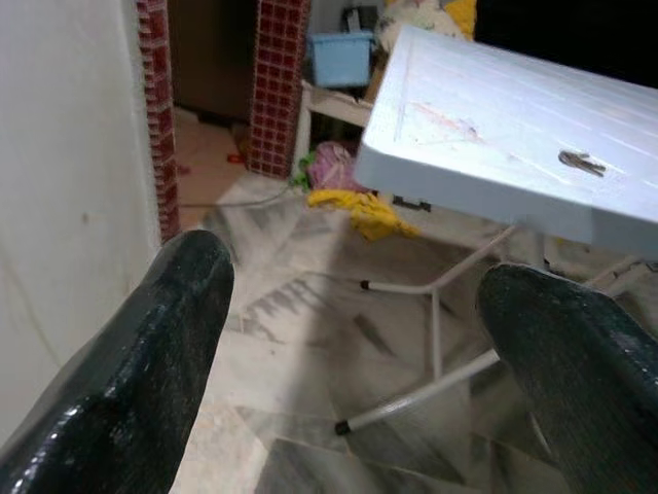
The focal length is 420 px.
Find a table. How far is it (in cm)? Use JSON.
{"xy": [492, 112], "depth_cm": 54.9}
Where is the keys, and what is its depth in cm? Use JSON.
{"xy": [582, 161], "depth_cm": 46.7}
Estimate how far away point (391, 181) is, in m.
0.407
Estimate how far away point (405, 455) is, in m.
0.895
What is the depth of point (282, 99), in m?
1.491
